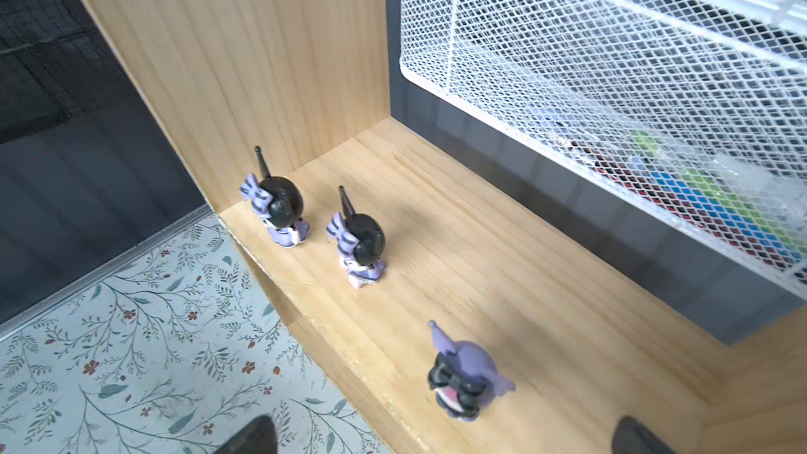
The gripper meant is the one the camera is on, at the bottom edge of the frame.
The side of the gripper that the purple figurine at pixel column 359, row 236 is on is the left.
Along the tool axis, the purple figurine at pixel column 359, row 236 sits beyond the tool tip by 14.6 cm.
